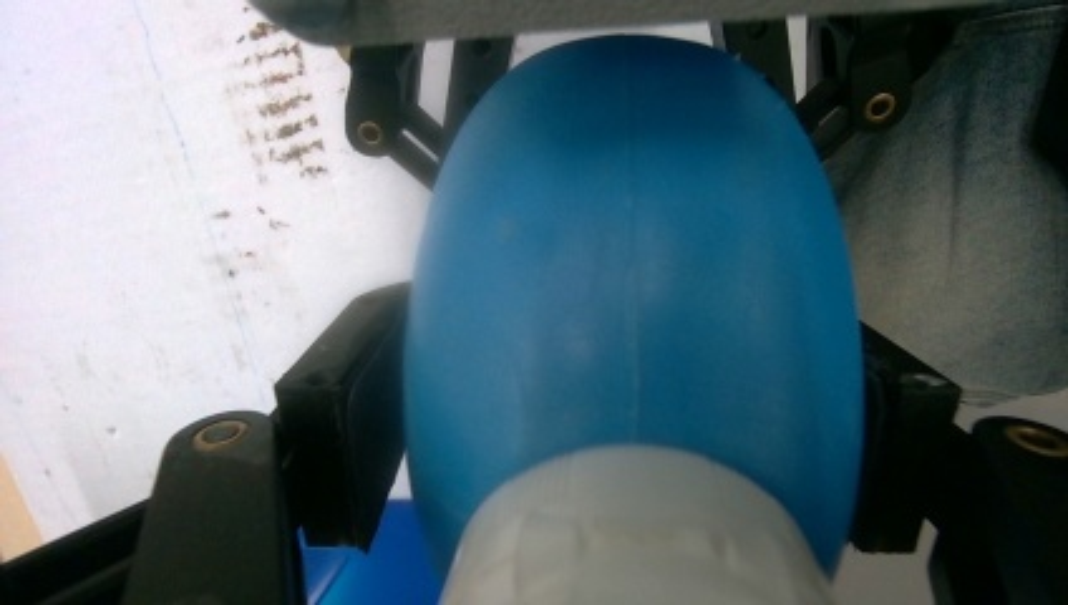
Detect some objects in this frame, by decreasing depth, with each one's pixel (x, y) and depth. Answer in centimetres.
blue plastic object: [396, 570]; 26.9 cm
blue plastic object: [628, 240]; 7.9 cm

